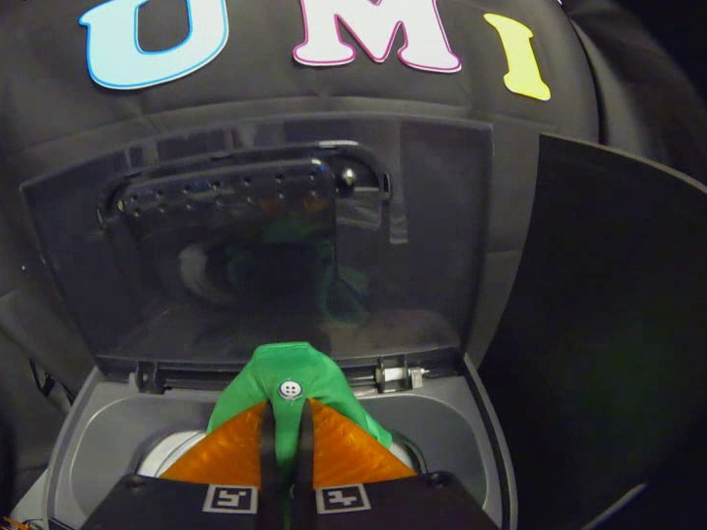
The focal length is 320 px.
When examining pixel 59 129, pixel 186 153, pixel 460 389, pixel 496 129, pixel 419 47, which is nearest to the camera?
pixel 186 153

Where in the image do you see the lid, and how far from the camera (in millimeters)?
(256,238), 194 millimeters

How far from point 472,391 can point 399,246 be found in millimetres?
154

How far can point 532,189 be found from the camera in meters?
0.700

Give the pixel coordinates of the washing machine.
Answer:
[91, 451]

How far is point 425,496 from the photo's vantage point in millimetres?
61

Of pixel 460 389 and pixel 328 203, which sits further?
pixel 460 389

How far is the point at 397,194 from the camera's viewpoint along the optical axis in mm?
197

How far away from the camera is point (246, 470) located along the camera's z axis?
75 millimetres

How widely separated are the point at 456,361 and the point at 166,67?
63.0 centimetres

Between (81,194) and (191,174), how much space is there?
0.306 ft

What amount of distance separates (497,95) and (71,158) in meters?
0.887

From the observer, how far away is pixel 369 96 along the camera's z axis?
1.662 ft

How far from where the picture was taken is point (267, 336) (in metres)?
0.237

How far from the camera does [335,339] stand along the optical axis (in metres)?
0.248

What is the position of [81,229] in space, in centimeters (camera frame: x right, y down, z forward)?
(-19.6, -3.3, 16.9)

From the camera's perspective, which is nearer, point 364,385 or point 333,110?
point 364,385

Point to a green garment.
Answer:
(289, 371)

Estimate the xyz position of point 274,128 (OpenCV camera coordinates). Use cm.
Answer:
(-4.2, -9.1, 16.4)

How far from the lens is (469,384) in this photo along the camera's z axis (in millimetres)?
245
